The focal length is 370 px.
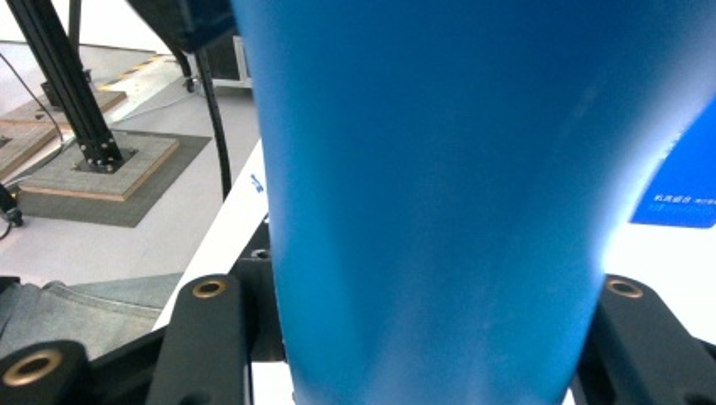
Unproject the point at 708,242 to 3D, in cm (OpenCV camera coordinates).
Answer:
(26.1, 3.0, 27.1)

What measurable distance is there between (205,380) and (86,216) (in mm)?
1501

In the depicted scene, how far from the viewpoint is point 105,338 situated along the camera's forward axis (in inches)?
12.78

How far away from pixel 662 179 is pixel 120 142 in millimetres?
1832

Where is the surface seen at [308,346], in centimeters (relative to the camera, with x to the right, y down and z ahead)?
(-0.9, 2.5, 6.4)

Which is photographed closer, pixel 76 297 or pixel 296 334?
pixel 296 334

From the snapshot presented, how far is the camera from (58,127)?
1.63m

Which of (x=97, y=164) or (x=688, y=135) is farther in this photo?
(x=97, y=164)

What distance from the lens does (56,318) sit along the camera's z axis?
327mm

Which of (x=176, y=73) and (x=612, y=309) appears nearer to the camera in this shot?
(x=612, y=309)

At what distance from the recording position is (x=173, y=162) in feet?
4.97

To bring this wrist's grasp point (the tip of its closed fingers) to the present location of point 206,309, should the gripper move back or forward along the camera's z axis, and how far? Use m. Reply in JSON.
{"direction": "back", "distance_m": 0.044}

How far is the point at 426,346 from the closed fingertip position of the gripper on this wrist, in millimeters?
60

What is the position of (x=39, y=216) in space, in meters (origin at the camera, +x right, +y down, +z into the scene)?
(-1.084, 0.051, 1.243)

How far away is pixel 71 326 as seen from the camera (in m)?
0.32

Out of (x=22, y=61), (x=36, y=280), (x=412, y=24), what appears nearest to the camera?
(x=412, y=24)

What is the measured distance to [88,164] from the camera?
4.714 ft

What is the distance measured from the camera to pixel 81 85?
1.26 metres

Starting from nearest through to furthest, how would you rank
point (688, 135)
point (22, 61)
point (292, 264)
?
point (292, 264) → point (688, 135) → point (22, 61)

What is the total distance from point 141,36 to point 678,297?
3.05 meters

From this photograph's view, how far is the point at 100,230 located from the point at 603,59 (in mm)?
1457

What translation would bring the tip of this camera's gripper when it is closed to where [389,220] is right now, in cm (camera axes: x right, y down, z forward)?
(-0.5, -0.4, -6.9)

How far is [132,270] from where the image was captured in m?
1.07

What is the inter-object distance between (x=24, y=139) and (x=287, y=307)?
6.742 ft

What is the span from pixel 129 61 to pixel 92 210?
64.49 inches

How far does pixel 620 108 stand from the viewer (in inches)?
1.44

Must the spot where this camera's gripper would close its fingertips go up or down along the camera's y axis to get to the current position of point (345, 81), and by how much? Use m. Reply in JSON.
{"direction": "up", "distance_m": 0.019}
